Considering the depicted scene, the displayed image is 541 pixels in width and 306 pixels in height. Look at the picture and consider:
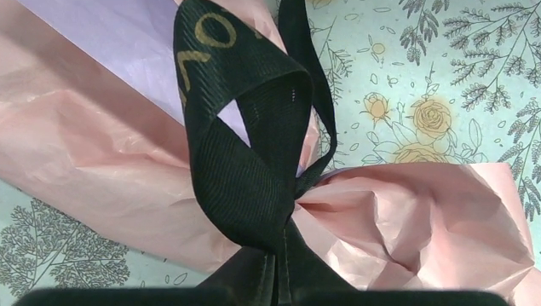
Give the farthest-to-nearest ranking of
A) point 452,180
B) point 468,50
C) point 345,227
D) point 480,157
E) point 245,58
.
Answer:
point 468,50
point 480,157
point 345,227
point 452,180
point 245,58

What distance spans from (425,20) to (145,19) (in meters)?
0.21

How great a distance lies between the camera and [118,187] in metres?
0.18

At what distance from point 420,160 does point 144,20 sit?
0.606 ft

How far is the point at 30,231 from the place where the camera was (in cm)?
23.9

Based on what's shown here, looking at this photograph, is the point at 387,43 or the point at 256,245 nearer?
the point at 256,245

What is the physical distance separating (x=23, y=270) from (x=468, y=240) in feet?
0.84

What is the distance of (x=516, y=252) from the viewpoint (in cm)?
13.4

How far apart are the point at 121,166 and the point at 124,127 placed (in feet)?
0.09

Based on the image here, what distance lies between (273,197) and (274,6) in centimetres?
22.2

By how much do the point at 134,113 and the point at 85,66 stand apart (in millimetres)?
36

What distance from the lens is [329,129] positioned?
0.808 ft

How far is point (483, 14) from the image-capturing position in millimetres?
279

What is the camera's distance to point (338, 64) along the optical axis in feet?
0.89

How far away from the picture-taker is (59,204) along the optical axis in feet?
0.63

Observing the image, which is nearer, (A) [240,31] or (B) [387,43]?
(A) [240,31]

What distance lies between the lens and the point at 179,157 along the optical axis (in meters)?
0.20

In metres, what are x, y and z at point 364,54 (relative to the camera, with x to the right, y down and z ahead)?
(0.069, -0.072, 0.272)

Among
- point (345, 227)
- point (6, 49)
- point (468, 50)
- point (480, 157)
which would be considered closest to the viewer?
point (345, 227)

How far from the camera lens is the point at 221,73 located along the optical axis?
0.276ft

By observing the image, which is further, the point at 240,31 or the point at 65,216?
the point at 65,216

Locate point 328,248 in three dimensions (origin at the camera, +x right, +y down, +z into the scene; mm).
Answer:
(27, 44, 164)

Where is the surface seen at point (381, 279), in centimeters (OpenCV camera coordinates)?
(4.8, 5.5, 15.3)
